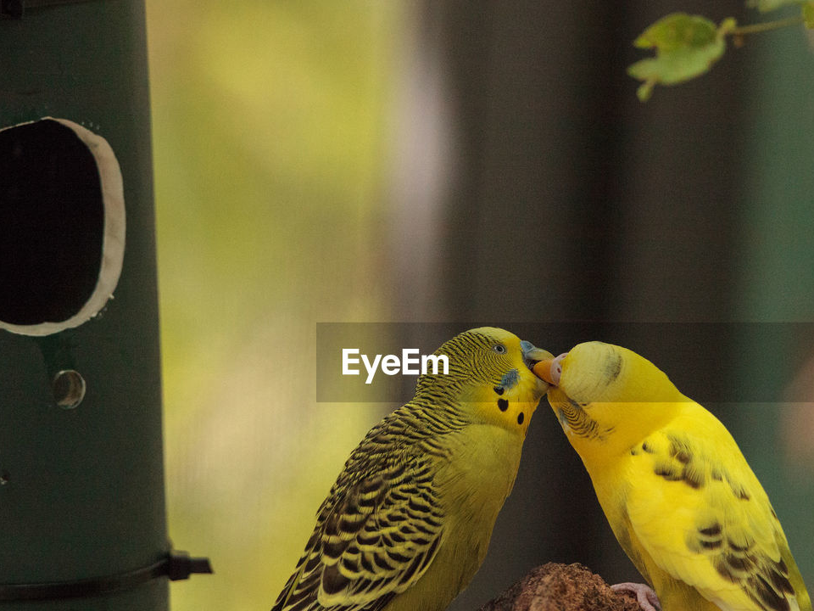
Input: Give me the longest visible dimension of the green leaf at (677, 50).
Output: 2.3cm.
